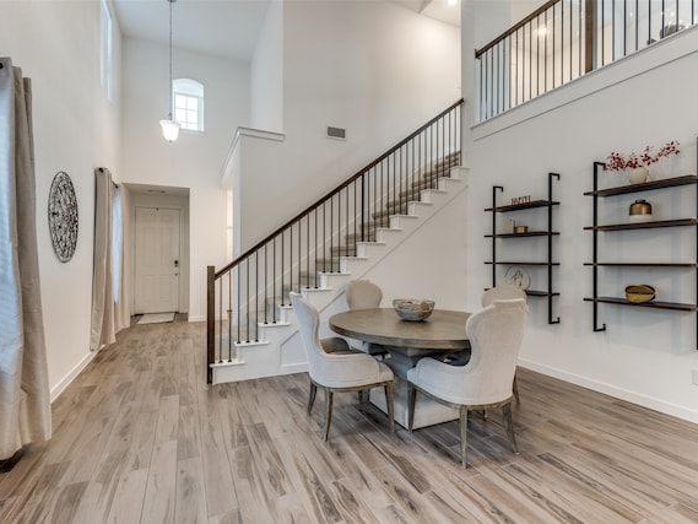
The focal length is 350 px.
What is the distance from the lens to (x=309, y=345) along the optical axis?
2505 millimetres

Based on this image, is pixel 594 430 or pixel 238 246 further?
pixel 238 246

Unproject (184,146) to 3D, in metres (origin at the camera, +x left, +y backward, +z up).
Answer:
(3.13, -6.52, 2.19)

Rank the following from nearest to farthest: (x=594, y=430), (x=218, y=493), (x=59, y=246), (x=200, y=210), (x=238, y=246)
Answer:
(x=218, y=493) < (x=594, y=430) < (x=59, y=246) < (x=238, y=246) < (x=200, y=210)

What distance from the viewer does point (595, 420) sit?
9.05 feet

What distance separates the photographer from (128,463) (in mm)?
2094

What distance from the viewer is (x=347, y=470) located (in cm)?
207

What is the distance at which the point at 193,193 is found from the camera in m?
6.54

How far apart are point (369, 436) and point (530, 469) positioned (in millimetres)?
998

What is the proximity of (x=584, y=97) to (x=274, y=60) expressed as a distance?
4.22 meters

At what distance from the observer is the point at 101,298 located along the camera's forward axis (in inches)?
169

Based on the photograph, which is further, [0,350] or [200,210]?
[200,210]

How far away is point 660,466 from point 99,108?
6593 millimetres

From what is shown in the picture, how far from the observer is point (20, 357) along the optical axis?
1956 mm

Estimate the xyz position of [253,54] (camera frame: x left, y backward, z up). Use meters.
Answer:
(1.89, -6.79, 4.08)

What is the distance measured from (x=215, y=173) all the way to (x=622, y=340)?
6.63 meters

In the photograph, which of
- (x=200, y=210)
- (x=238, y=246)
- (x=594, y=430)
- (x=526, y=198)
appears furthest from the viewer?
(x=200, y=210)

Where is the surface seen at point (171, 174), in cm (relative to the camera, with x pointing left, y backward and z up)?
(334, -641, 163)

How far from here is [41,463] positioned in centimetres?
206

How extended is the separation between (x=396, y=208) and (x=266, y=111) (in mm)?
2716

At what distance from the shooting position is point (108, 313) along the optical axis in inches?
179

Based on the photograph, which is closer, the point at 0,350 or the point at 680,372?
the point at 0,350

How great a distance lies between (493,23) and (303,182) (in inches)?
131
